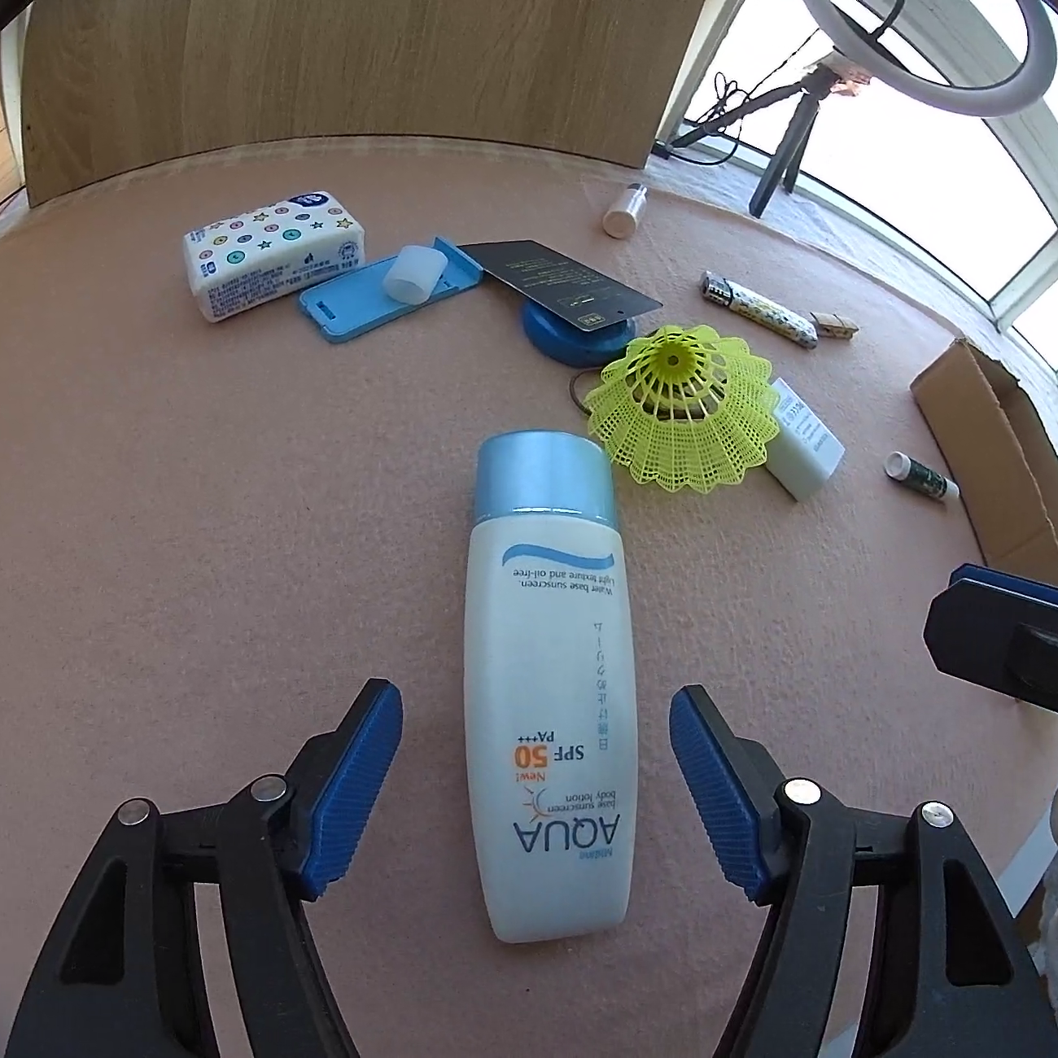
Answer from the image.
### If a loop walks image rows from top to bottom, which of the white sunscreen bottle at column 546, row 652 or the tissue pack at column 273, row 253 does it hit first?
The tissue pack

### Does the right half of the photo contain less or more of the tissue pack at column 273, row 253 than the left half?
Less

### A list of the two items meant to run from right to left was accidentally written left to right. Which item heads that mistaken list, the white sunscreen bottle at column 546, row 652 or the tissue pack at column 273, row 253?
The tissue pack

